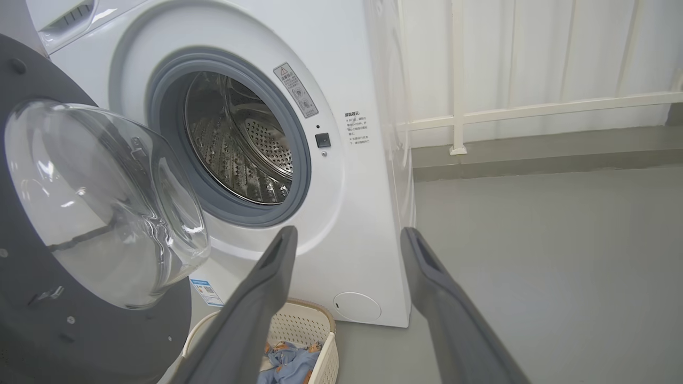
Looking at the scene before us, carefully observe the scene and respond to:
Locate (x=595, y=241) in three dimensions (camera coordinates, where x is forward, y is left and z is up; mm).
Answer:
(655, -663, -129)

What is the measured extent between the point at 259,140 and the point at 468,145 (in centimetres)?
87.1

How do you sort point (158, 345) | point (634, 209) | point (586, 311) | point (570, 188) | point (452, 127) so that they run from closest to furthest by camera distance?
1. point (158, 345)
2. point (586, 311)
3. point (634, 209)
4. point (570, 188)
5. point (452, 127)

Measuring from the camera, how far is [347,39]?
300 mm

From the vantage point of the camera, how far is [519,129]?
105.9cm

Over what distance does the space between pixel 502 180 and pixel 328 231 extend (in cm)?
82.5

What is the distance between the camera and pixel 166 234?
0.324 meters

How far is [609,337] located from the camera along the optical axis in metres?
0.460

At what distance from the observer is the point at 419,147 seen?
1.156 meters

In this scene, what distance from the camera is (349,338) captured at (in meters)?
0.581

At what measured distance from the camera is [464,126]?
1087mm

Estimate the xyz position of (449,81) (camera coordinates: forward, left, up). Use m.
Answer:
(0.974, -0.412, 0.414)

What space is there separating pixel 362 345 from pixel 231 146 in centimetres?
57.4

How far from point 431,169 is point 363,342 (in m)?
0.695

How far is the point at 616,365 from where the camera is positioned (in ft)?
1.378

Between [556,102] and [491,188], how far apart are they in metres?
0.397

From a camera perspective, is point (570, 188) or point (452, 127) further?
point (452, 127)

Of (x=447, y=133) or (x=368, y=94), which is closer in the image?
(x=368, y=94)

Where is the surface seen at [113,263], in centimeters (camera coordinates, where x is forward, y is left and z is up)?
(26.3, 23.2, -7.4)

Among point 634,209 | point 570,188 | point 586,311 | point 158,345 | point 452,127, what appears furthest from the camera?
point 452,127

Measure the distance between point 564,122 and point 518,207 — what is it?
470 mm

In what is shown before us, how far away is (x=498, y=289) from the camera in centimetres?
60.6

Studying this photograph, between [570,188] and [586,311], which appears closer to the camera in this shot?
[586,311]
